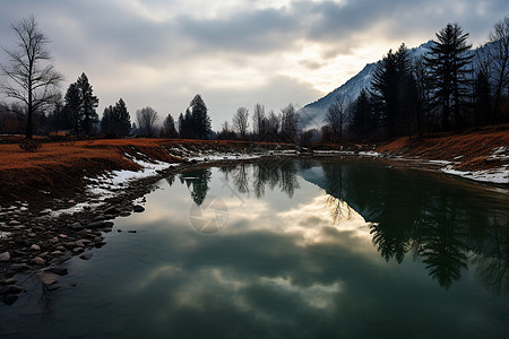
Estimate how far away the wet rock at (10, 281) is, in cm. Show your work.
Edge pixels: (1, 283), (17, 280)
Physical size ≈ 33.6 cm
Size in the image = √((17 - 1)² + (283 - 280)²) = 16 px
Focal length ≈ 240 px
Distance from the camera = focal length · physical size / size in the image = 240 · 33.6 / 16 = 504.0 cm
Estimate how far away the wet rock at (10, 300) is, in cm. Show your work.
Edge pixels: (1, 298), (18, 298)
Physical size ≈ 32.7 cm
Size in the image = 18 - 1 = 17 px
Distance from the camera = focal length · physical size / size in the image = 240 · 32.7 / 17 = 461.6 cm
